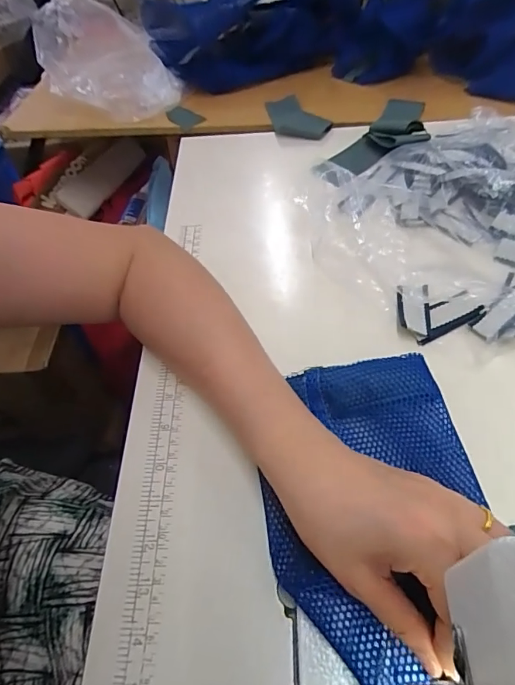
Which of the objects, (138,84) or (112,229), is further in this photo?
(138,84)

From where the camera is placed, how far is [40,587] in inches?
15.00

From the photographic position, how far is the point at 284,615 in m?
0.261

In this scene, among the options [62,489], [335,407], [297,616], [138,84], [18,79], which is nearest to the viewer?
[297,616]

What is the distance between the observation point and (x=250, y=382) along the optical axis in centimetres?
28.5

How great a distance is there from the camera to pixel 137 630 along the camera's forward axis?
0.263 m

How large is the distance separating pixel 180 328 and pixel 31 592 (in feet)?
0.898

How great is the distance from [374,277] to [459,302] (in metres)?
0.075

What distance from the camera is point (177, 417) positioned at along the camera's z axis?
343 millimetres

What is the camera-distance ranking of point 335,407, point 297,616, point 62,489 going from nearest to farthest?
1. point 297,616
2. point 335,407
3. point 62,489

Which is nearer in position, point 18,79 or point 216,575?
point 216,575

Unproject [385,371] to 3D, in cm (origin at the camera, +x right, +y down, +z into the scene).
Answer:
(9.3, 2.1, 31.8)

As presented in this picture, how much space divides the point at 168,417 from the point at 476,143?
0.416 metres

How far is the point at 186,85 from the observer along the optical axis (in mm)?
630

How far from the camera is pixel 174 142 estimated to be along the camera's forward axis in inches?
23.26

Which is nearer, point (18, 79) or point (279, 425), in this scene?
point (279, 425)

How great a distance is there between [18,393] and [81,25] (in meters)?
0.548

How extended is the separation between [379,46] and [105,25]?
0.374 metres

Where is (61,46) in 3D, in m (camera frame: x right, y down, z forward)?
(-0.257, -0.390, 0.589)

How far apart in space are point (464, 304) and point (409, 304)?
5.0 centimetres

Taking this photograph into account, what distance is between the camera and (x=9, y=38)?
839 millimetres

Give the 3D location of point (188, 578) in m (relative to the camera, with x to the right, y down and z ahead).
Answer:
(-0.043, 0.148, 0.277)

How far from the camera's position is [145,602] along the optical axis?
271 mm
